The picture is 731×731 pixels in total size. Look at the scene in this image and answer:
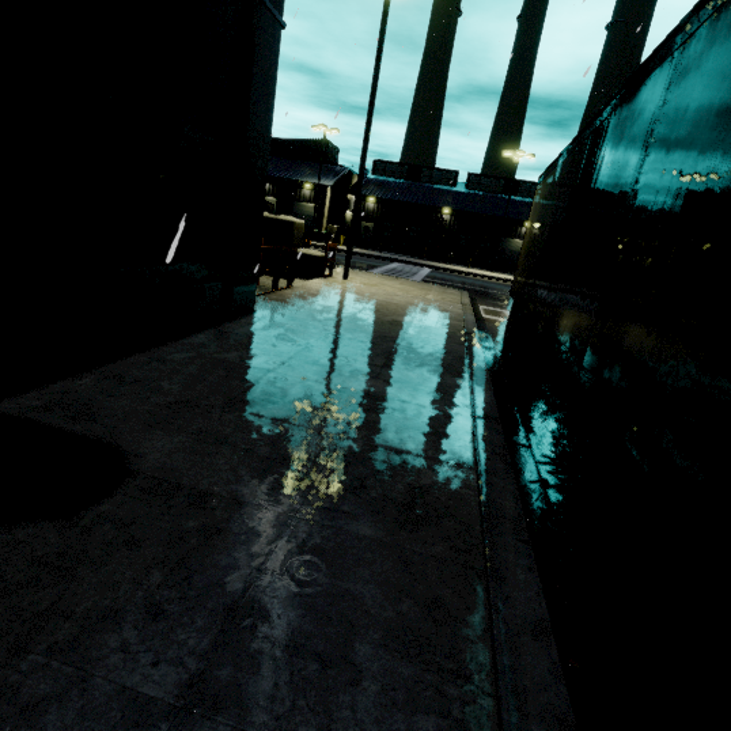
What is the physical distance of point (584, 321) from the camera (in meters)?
4.04

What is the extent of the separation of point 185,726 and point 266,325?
6.36 metres

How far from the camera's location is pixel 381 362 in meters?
6.64

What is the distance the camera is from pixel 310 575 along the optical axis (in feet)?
8.15

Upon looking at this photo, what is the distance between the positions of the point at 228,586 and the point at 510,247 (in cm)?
5446

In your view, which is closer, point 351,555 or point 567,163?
point 351,555

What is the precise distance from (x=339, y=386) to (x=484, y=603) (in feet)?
10.5

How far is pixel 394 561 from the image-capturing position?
2694 millimetres

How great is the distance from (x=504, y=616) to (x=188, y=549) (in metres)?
1.79

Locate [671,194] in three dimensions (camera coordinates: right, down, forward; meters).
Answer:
(1.96, -1.09, 2.74)

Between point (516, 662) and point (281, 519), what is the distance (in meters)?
1.52

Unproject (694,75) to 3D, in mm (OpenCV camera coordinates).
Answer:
(2146, -1893, 2755)

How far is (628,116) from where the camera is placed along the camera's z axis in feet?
13.2

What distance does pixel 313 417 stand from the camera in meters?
4.40

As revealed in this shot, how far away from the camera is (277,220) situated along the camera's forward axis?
14722mm

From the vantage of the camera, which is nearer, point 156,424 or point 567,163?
point 156,424

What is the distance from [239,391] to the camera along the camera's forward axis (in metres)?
4.70

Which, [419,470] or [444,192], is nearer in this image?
[419,470]

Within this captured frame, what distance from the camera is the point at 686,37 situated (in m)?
2.98

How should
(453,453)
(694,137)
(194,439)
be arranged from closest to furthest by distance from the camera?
(694,137)
(194,439)
(453,453)

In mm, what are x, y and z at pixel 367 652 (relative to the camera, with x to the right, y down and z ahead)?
(9, 1343, 2105)

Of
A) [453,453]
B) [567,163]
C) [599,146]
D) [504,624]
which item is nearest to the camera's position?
[504,624]

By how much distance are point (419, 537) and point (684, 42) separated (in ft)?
13.1
